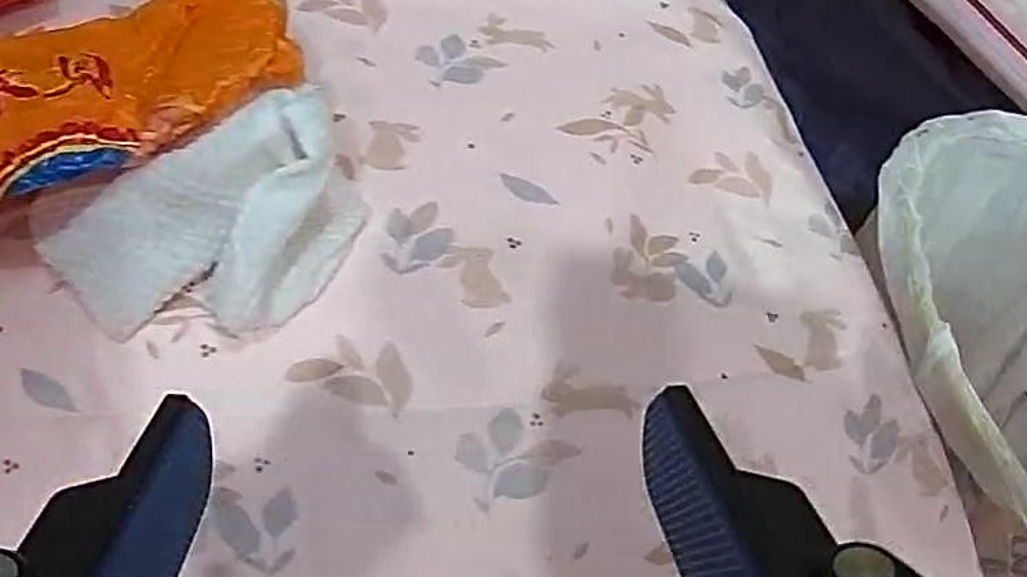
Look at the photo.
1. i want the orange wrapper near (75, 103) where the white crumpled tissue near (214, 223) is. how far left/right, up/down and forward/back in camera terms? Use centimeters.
right: 4.1, then down: 3.3, then forward: 0.3
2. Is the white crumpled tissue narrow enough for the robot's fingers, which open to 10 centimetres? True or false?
True.
